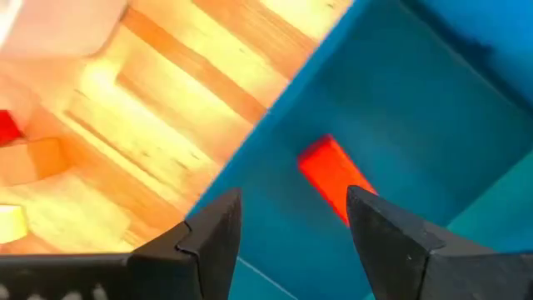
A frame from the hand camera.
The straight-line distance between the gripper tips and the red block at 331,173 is 0.083 metres.
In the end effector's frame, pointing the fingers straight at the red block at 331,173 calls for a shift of 0.031 metres to the right and 0.024 metres down.
